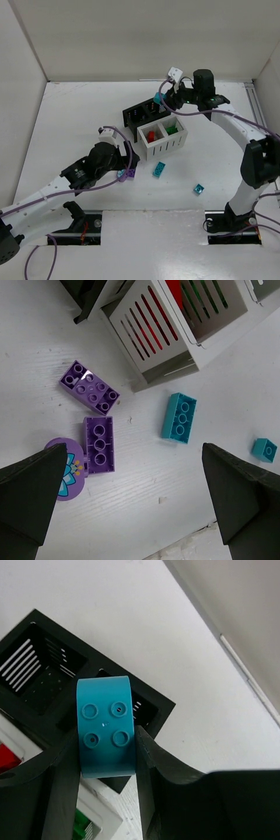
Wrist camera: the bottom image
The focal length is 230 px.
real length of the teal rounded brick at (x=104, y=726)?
60 millimetres
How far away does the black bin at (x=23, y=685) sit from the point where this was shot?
315 millimetres
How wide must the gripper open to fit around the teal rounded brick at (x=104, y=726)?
32 millimetres
